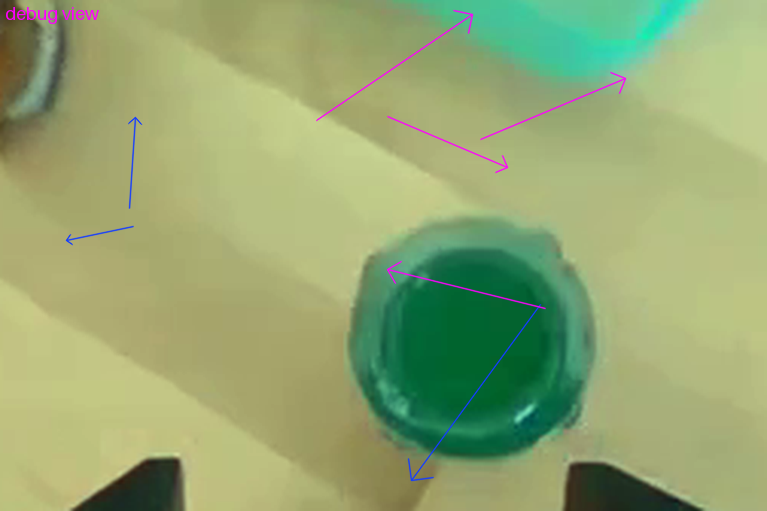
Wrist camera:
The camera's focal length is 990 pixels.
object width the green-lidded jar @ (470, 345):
44 mm
